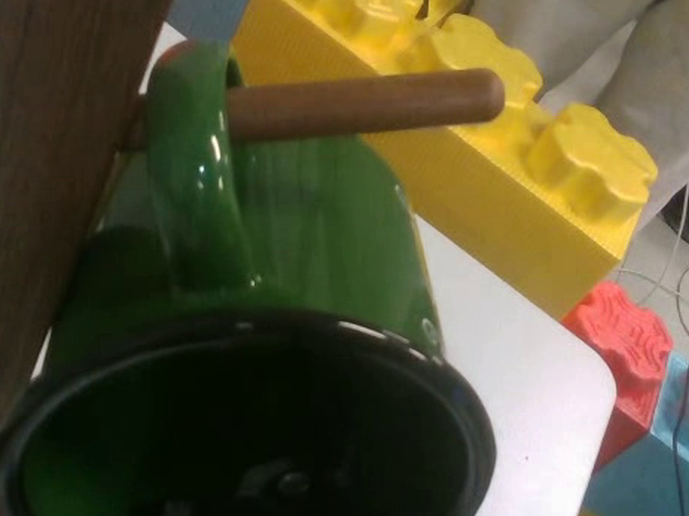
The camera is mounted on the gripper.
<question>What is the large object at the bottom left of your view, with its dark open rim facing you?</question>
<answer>A green mug</answer>
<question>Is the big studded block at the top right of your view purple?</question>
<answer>No, the big studded block at the top right is yellow.</answer>
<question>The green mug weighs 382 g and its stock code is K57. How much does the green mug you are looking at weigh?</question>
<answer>The green mug weighs 382 g.</answer>
<question>From the glossy green enamel mug at (281, 278), how far is the brown wooden mug tree at (34, 146)? Answer in cm.</question>
<answer>4 cm.</answer>
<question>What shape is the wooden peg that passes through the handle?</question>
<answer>A cylinder with a rounded end</answer>
<question>depth of pixel (423, 208)
Answer in cm.</question>
<answer>90 cm.</answer>
